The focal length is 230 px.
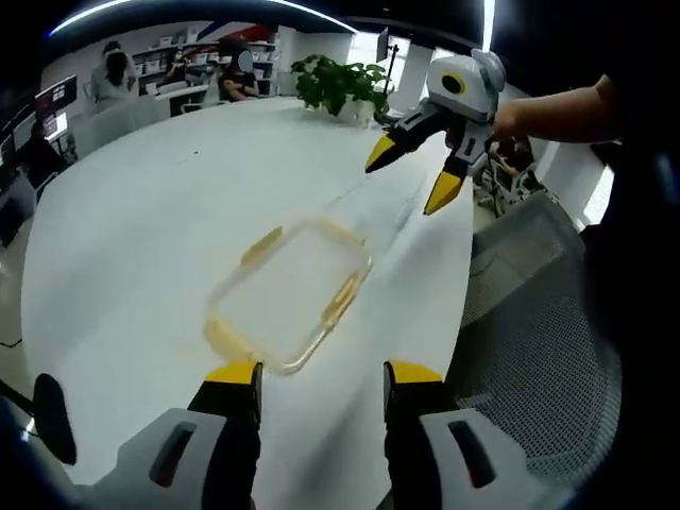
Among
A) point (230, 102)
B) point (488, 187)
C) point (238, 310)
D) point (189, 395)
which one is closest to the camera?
point (189, 395)

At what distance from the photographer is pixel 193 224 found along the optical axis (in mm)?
255

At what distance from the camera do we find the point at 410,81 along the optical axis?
13.056 feet

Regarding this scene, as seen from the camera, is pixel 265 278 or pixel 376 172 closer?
pixel 265 278

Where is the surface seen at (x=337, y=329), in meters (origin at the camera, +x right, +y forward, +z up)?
(0.004, 0.199, -0.067)

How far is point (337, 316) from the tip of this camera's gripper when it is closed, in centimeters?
7.5

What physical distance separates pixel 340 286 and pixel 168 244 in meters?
0.216

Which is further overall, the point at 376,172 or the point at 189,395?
the point at 376,172

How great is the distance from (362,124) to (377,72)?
23.8 cm

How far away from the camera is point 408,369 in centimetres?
9.5

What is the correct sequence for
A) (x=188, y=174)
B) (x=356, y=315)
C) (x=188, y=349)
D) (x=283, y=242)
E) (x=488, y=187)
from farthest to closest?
(x=488, y=187)
(x=188, y=174)
(x=283, y=242)
(x=356, y=315)
(x=188, y=349)

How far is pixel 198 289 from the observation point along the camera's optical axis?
0.196 meters

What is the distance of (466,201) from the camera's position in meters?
0.485

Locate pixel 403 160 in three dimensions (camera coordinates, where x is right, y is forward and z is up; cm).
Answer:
(19.7, 56.7, 26.7)

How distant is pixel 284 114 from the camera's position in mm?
752

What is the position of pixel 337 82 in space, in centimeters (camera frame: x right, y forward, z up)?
(1.6, 59.1, 58.7)

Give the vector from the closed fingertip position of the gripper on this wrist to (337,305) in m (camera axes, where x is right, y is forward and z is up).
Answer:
(0.007, 0.077, 0.006)

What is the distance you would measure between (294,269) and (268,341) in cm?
8.5

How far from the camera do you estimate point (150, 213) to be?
0.837 ft

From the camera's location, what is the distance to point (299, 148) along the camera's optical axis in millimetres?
485

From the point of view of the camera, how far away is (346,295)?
0.211 metres

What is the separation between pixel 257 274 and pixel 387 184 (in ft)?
1.056

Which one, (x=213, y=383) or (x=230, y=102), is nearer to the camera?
(x=213, y=383)

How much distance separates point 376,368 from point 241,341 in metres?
0.119

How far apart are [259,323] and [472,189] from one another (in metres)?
0.678

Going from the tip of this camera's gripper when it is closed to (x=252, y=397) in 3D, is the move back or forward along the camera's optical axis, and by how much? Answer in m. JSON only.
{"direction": "back", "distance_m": 0.051}

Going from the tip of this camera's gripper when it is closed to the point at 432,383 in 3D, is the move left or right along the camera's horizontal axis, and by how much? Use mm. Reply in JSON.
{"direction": "right", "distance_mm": 47}
